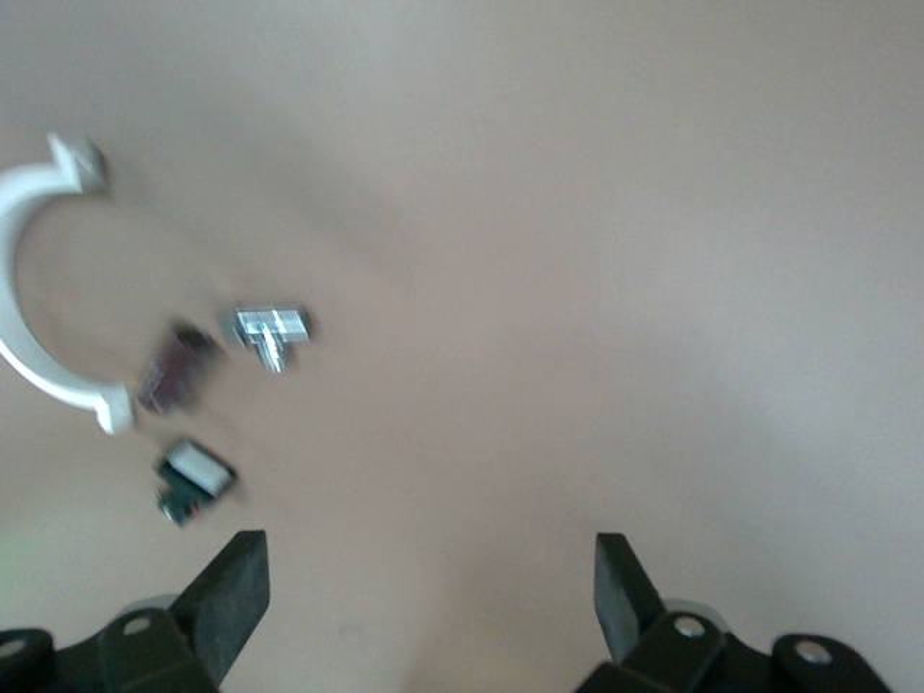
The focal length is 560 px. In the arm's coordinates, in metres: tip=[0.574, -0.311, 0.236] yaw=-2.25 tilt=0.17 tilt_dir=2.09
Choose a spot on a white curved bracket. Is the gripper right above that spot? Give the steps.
White curved bracket: at (75, 173)
Where the gripper would land: (471, 360)
Error right in the image ≈ -0.249 m
Error up in the image ≈ 0.132 m
Image right, in the arm's axes = (cos(yaw), sin(yaw)) = (cos(-2.25), sin(-2.25)) = (-0.628, -0.778)
Image up, in the arm's axes = (-sin(yaw), cos(yaw)) = (0.778, -0.628)
Move = error right × image right + error up × image up = -0.249 × (-0.628, -0.778) + 0.132 × (0.778, -0.628) = (0.259, 0.111) m
Target = tip + move = (0.574, -0.311) + (0.259, 0.111) = (0.833, -0.200) m
Length of the move = √(0.259² + 0.111²) = 0.282 m
Lined up (within 0.02 m)? 0.282 ≥ 0.02, so no
